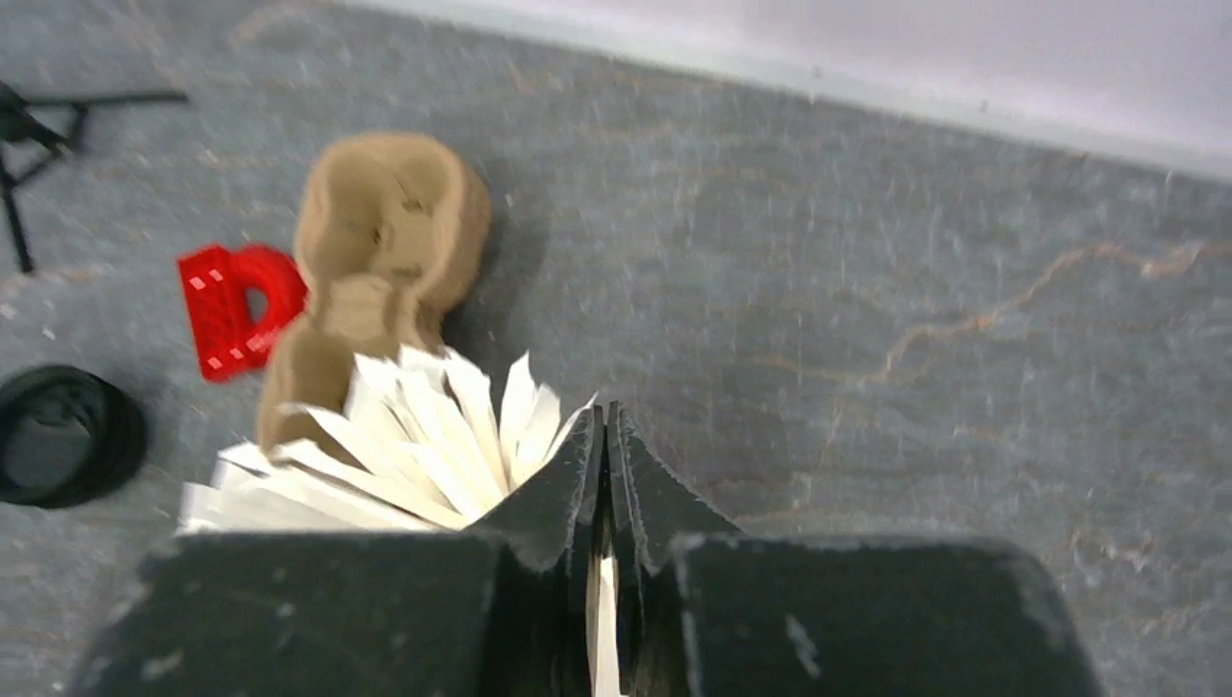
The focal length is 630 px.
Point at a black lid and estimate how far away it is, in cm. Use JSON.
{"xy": [70, 420], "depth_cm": 42.0}
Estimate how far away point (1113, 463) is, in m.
0.345
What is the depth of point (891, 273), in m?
0.385
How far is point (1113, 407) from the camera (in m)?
0.350
